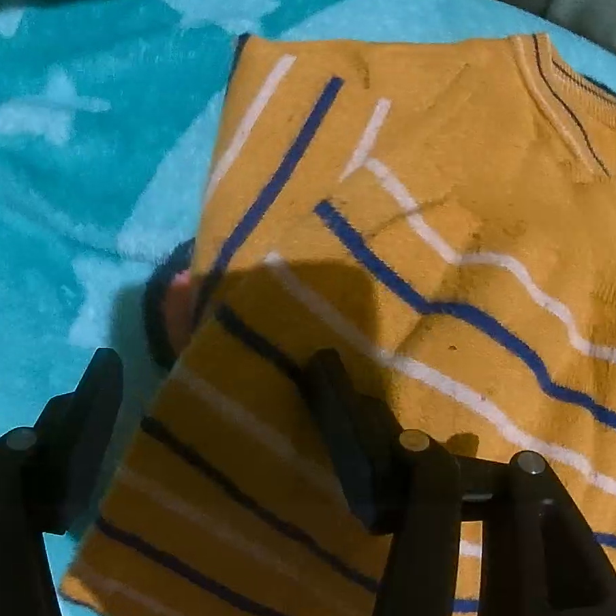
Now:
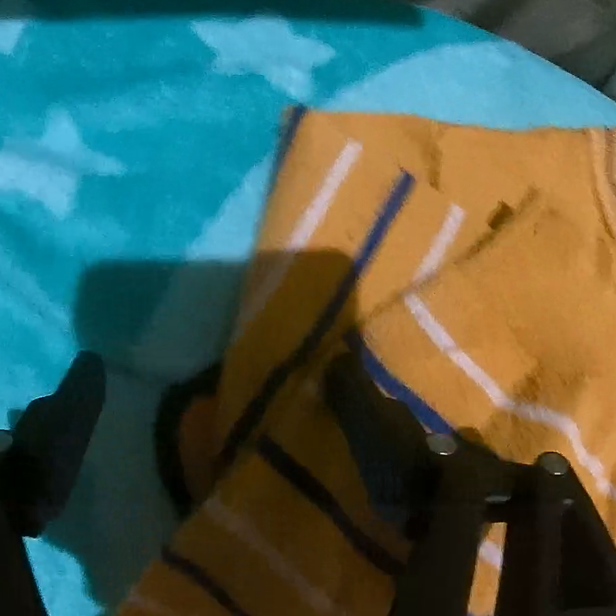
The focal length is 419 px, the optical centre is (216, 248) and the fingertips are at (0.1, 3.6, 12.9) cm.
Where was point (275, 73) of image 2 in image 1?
[230, 23]
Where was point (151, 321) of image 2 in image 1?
[136, 213]
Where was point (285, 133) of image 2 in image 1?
[234, 57]
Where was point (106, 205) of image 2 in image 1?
[97, 132]
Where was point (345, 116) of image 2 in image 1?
[284, 43]
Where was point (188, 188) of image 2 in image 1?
[163, 113]
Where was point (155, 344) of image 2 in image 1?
[138, 231]
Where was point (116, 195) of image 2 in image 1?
[105, 124]
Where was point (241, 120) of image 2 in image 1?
[204, 59]
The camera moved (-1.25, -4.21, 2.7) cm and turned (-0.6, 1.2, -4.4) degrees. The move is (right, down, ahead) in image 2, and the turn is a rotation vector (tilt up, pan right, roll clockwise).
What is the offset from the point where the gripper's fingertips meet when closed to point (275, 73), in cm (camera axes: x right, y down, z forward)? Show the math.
In image 1: (230, 23)
Lens distortion: too large to triangulate
Depth by eye ≈ 16.1 cm
Right of the camera ≈ 2.5 cm
Down from the camera ≈ -7.2 cm
From the fingertips = (right, down, depth) − fingertips = (2.5, -7.2, 16.1) − (0.1, 3.6, 12.9) = (2.4, -10.8, 3.2) cm
Would the fingertips close on that exact spot? no
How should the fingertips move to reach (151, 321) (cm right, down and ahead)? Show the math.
In image 1: (136, 213)
Lens distortion: small
Without the rotation = (136, 213) rotated by (0.6, -1.2, 4.4) degrees = (130, 202)
Shift in y = 202 − 321 = -119 px
Pixels from centre = 202 − 248 = -46 px
Depth = (focal length × move down − pixels from centre × move ahead) / shift = (419 × (-4.21) − (-46) × 2.7) / (-119) = (-1763.99 − (-124.2)) / (-119) = -1639.79 / (-119) = 13.8 cm
Right of the camera = (x − centre x) × depth / focal length = (151 − 216) × 13.8 / 419 = -2.1 cm
Down from the camera = (y − centre y) × depth / focal length = (321 − 248) × 13.8 / 419 = 2.4 cm
From the fingertips = (right, down, depth) − fingertips = (-2.1, 2.4, 13.8) − (0.1, 3.6, 12.9) = (-2.2, -1.2, 0.9) cm
Would the fingertips close on that exact spot? maybe
